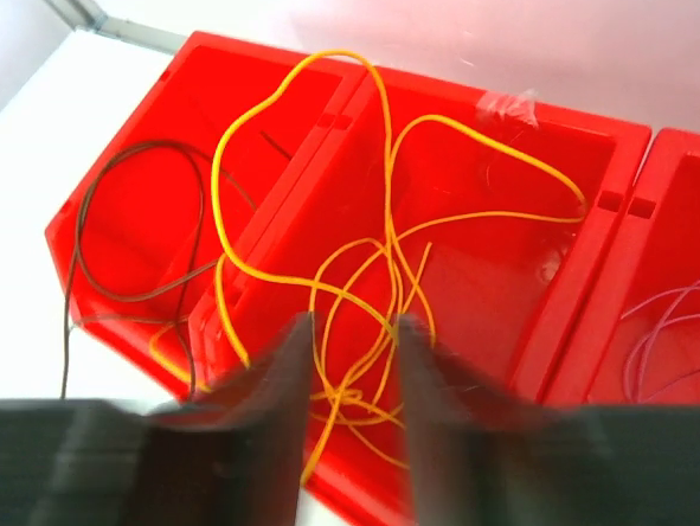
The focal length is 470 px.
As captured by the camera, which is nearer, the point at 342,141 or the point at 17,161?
the point at 342,141

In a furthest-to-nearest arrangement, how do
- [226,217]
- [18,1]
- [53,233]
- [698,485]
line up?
[18,1] → [226,217] → [53,233] → [698,485]

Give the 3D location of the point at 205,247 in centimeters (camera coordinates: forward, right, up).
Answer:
(30.1, -9.3, 1.0)

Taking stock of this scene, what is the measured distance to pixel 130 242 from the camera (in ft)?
0.894

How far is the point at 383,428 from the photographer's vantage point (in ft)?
0.729

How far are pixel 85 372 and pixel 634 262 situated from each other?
30.4cm

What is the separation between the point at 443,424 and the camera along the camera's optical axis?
0.081 metres

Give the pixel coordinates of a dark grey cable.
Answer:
[92,218]

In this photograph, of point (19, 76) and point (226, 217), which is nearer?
point (226, 217)

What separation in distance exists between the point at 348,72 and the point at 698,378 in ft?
0.662

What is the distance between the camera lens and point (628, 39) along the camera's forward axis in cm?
20.3

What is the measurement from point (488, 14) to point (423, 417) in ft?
0.700

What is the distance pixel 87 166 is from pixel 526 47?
13.22 inches

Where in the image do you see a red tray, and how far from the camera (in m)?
[590, 255], 0.150 m

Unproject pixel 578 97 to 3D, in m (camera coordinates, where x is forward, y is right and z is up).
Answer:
(0.247, 0.124, 0.089)

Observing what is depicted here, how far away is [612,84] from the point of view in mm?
228

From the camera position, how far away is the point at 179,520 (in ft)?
0.176

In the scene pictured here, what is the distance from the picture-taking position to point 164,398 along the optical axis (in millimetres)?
267

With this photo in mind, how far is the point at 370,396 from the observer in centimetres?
22.9
